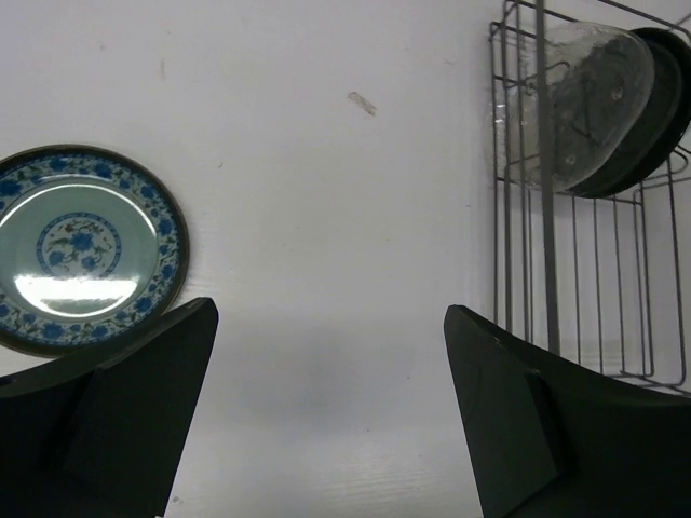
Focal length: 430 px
Should a rope on the dark plate @ (622, 169) be pulled rightwards to centre it in the frame?
no
For a grab at the centre of this view, which way should the robot correct to get the dish rack @ (594, 274), left or right?
right
